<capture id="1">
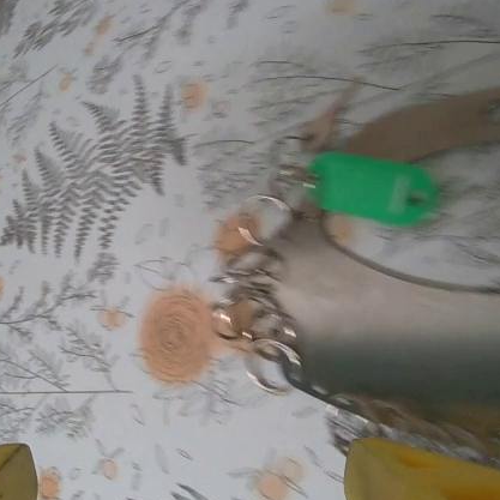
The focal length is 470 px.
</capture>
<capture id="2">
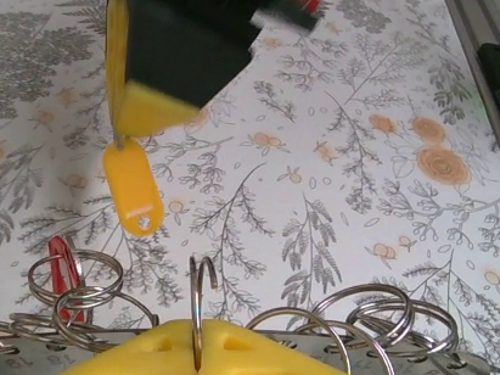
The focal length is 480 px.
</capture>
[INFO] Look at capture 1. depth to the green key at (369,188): 17.3 centimetres
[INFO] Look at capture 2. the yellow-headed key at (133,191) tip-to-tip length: 4.4 centimetres
